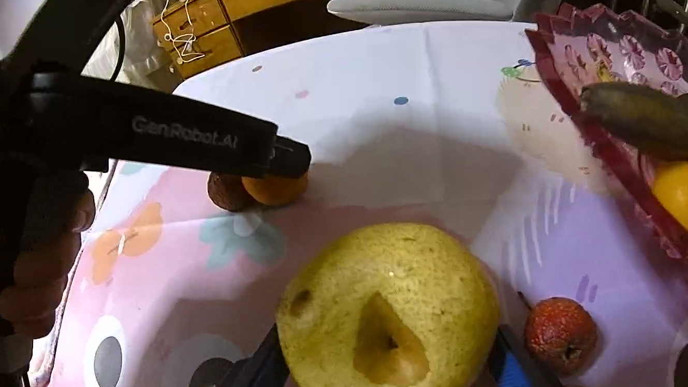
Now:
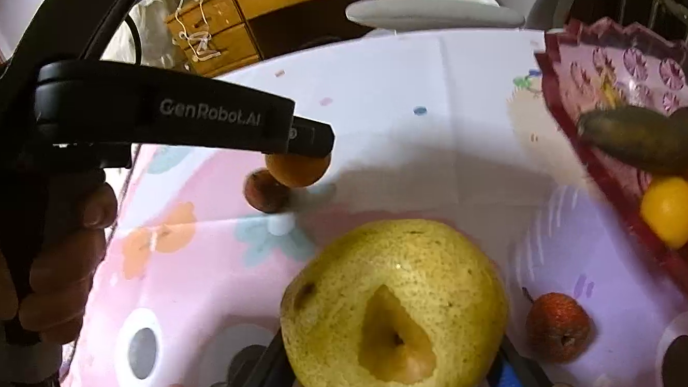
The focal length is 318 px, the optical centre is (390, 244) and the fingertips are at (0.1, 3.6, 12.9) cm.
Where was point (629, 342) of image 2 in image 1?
[639, 349]
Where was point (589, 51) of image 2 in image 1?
[583, 37]
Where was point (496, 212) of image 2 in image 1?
[485, 208]
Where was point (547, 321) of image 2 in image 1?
[549, 331]
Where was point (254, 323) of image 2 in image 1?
[216, 332]
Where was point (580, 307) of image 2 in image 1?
[586, 314]
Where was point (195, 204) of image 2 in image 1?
[163, 204]
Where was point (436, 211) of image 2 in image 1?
[419, 207]
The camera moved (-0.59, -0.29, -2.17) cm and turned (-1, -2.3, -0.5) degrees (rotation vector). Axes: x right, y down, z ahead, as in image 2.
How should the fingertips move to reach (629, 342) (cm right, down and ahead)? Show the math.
Match in image 1: (639, 349)
Lens distortion: too large to triangulate
Depth ≈ 12.7 cm
Right of the camera ≈ 12.7 cm
Down from the camera ≈ 5.2 cm
Offset = (right, down, depth) - fingertips = (12.7, 5.2, 12.7) - (0.1, 3.6, 12.9) = (12.6, 1.6, -0.2) cm
Between the fingers? no
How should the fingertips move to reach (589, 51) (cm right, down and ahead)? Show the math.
Match in image 1: (583, 37)
Lens distortion: too large to triangulate
Depth ≈ 16.7 cm
Right of the camera ≈ 14.6 cm
Down from the camera ≈ -14.2 cm
Offset = (right, down, depth) - fingertips = (14.6, -14.2, 16.7) - (0.1, 3.6, 12.9) = (14.5, -17.8, 3.8) cm
Between the fingers? no
